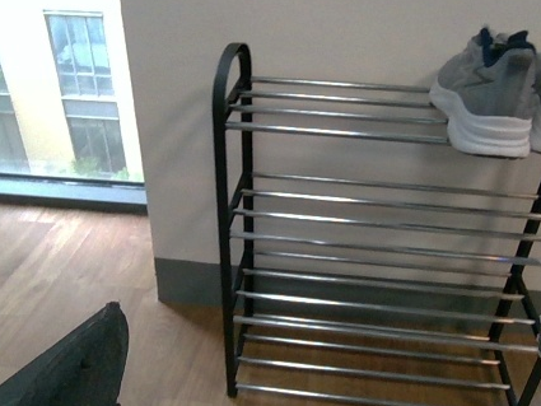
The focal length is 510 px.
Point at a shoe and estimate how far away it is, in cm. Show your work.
Pixel: (483, 87)
Endpoints: (477, 153), (487, 29)
Apparent span = sqrt((487 - 477)**2 + (153 - 29)**2) = 124 px
Real span ~ 13.4 cm
Distance = focal length * real span / apparent span = 510 * 13.4 / 124 = 55.1 cm
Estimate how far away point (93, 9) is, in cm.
119.8
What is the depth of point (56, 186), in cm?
141.5
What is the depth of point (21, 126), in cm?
140.4
